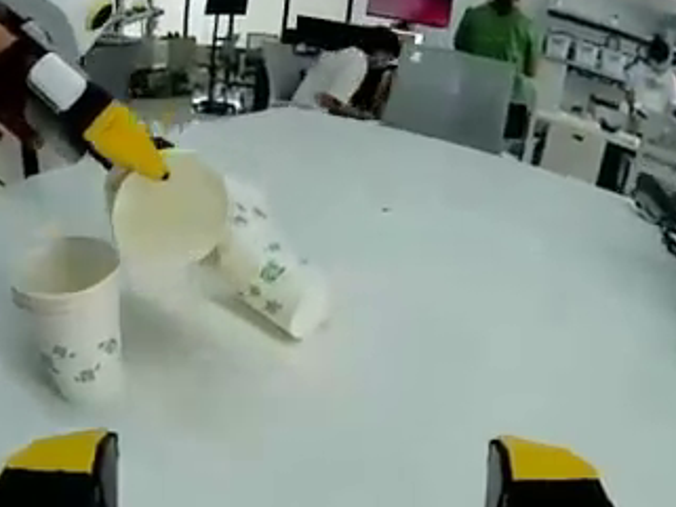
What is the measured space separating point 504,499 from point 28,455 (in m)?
0.108

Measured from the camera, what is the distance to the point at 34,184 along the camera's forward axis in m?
0.560

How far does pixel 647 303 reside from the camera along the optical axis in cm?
49.4

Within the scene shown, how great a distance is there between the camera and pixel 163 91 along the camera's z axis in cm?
469.8

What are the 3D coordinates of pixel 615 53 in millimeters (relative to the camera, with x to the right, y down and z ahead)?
(3265, -2213, 3995)

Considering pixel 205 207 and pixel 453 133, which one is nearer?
pixel 205 207

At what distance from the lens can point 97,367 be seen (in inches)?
9.96

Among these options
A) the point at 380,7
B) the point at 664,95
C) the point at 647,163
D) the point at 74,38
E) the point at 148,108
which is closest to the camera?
the point at 74,38

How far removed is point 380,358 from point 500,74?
1.453 meters

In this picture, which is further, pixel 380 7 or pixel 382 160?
pixel 380 7

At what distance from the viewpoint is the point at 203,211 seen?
0.245m

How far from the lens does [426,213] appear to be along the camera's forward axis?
653mm

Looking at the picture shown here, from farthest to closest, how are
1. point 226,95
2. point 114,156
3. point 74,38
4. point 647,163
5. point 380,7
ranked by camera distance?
point 226,95 → point 380,7 → point 647,163 → point 74,38 → point 114,156

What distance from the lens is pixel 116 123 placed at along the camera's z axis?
0.203m

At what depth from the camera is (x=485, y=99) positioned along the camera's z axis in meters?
1.504

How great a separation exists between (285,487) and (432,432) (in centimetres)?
11.1

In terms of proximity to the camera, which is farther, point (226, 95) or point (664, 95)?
point (226, 95)

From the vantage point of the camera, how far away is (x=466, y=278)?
19.40 inches

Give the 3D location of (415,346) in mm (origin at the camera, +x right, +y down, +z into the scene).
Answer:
(68, 80, 376)

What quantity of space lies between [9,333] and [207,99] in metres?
4.970

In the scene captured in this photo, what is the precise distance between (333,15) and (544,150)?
359.9 cm

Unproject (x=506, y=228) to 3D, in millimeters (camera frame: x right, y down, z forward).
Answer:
(260, -36, 650)

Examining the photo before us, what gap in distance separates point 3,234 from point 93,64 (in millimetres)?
4708
